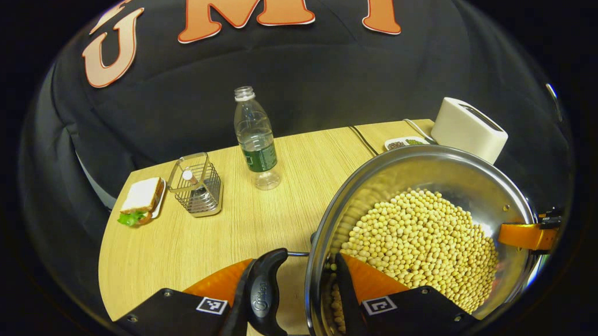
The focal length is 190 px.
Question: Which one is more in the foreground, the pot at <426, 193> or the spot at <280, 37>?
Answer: pot at <426, 193>

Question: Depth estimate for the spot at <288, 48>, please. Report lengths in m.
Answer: 0.354

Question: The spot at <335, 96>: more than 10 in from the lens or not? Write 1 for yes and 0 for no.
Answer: 1

